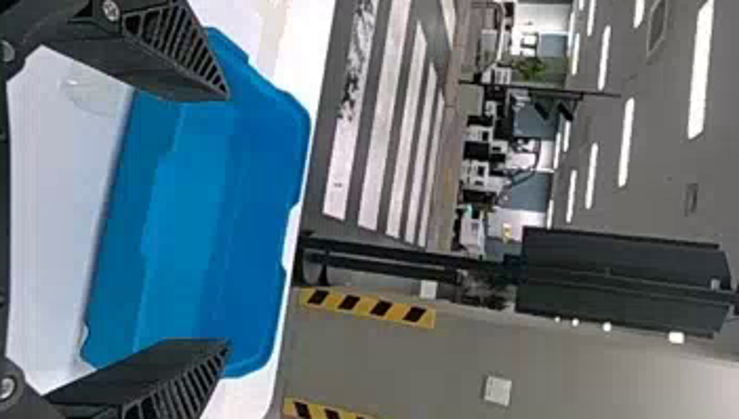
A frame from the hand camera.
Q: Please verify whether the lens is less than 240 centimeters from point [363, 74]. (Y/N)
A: N
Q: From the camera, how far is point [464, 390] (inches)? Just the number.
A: 92.5
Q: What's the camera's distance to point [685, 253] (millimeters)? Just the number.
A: 1596
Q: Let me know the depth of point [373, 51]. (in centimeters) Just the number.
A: 339.6
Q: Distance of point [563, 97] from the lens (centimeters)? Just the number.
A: 689.2
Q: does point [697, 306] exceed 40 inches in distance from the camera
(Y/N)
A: Y
